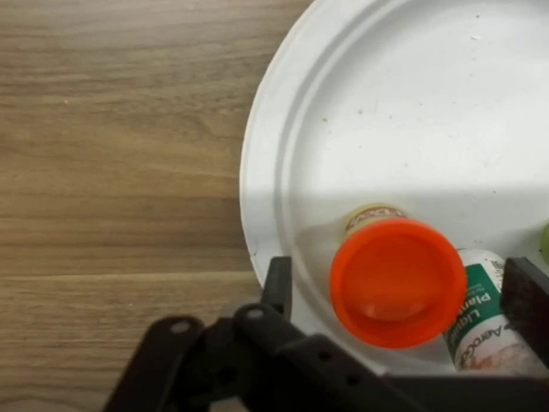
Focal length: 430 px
breadth of the orange-lidded yellow can = 51 millimetres
front-most of the white plate, the orange-lidded yellow can = the orange-lidded yellow can
the green label depth = 159 millimetres
